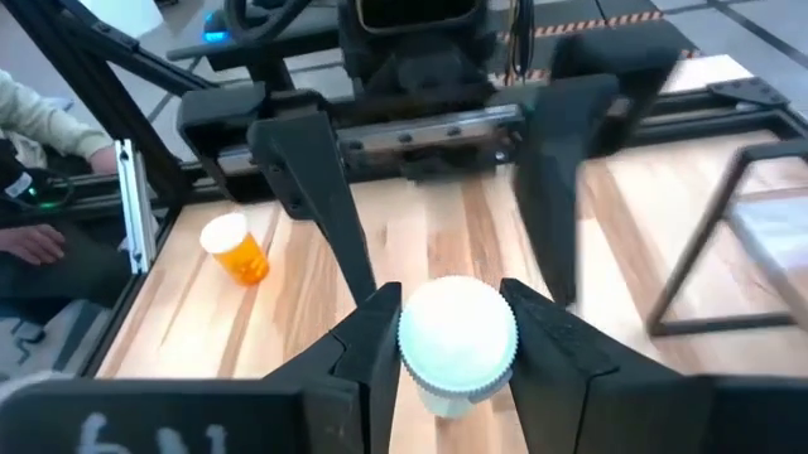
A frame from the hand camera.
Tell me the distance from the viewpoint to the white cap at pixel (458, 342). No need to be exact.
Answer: 8 centimeters
